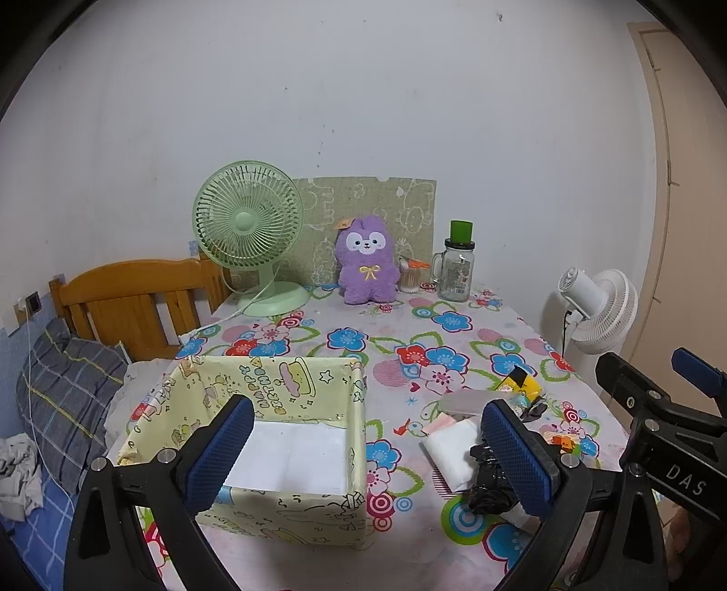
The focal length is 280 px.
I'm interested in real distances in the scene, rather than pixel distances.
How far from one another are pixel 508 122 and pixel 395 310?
2.106 feet

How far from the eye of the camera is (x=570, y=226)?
0.715m

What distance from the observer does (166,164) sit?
0.549 meters

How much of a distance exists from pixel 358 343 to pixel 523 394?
29.0 cm

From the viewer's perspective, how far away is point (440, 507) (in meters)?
0.214

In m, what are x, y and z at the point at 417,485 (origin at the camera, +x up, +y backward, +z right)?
(-0.166, -0.239, 0.051)

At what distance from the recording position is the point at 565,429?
0.278 meters

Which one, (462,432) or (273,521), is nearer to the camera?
(273,521)

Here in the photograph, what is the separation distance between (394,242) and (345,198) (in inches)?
6.86

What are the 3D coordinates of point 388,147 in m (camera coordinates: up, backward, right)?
(0.430, -0.608, 0.057)

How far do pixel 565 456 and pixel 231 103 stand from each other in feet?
2.816

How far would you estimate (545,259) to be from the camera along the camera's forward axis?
2.507ft

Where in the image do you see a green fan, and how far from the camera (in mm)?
[250,237], 465 mm

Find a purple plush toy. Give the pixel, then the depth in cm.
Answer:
[366, 261], 61.3 cm

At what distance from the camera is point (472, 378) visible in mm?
388

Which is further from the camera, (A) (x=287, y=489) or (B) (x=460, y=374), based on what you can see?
(B) (x=460, y=374)

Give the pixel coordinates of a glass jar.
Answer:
(454,267)

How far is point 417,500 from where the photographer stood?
0.223 meters

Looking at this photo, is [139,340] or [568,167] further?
[139,340]

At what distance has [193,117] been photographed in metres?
0.503

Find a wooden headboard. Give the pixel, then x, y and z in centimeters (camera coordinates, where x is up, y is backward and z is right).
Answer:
[132, 296], at (7.1, -66.8, -75.5)

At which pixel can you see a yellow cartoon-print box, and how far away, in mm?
[276, 453], 263 mm
